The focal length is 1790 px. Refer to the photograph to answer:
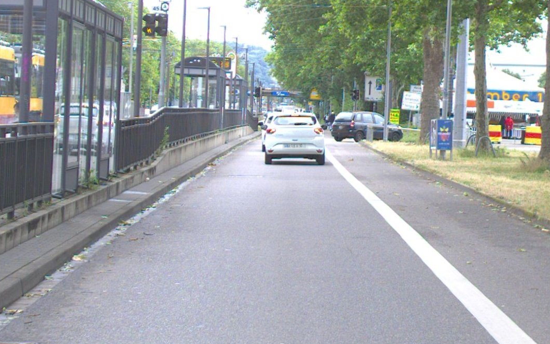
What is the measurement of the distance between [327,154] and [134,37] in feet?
72.9

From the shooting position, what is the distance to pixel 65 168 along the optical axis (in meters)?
20.7

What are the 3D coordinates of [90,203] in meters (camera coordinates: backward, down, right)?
(-22.28, 0.39, -2.29)

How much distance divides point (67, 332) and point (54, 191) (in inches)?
292

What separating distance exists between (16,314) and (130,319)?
2.74ft

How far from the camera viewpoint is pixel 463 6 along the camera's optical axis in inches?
2526

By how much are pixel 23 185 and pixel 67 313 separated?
4268mm

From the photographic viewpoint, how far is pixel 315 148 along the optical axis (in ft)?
165

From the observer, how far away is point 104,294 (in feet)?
49.4

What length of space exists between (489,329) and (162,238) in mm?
8696

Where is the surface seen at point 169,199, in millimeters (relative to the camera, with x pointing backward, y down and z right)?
(-29386, 453, -1734)

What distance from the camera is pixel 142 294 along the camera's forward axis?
15.0m

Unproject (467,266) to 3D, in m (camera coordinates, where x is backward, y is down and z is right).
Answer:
(-17.94, 0.94, 1.93)

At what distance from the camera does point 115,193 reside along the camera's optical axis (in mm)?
25305

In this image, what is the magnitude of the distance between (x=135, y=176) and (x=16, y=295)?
15.8m

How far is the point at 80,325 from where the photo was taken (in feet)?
42.4

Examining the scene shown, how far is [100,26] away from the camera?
77.8 ft

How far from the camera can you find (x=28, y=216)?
18.1m

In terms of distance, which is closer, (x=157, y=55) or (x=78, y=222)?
(x=78, y=222)
